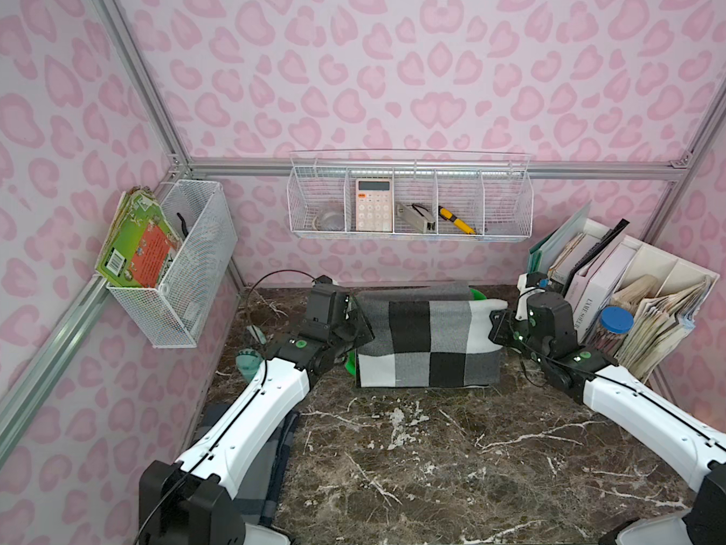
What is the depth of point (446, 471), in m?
0.873
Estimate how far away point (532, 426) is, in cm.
93.9
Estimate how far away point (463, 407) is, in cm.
97.1
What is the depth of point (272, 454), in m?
0.869
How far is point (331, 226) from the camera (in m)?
0.989
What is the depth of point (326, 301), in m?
0.613
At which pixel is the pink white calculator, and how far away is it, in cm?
(369, 216), 97.0 cm
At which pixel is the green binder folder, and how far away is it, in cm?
(546, 250), 86.0 cm
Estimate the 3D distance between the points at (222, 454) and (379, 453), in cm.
50.3
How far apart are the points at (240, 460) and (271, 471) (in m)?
0.440
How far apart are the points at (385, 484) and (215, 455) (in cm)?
48.7
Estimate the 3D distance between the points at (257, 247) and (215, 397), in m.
0.441
